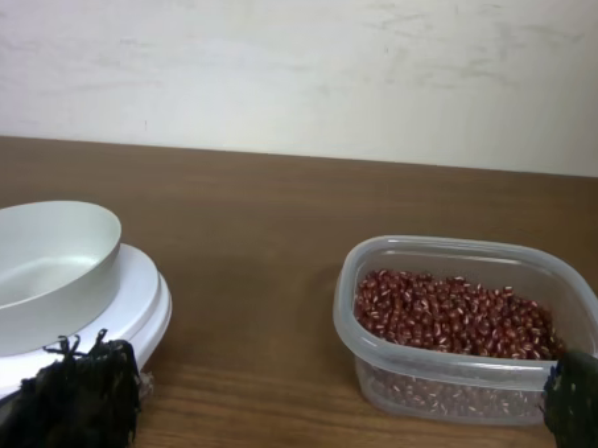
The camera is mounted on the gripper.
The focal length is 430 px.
Measured sideways from the fingers, the position of the bowl at (23, 261) is 242 mm to the left.
Measured along the approach axis, the fingertips are short of the bowl at (23, 261) by 196 mm.
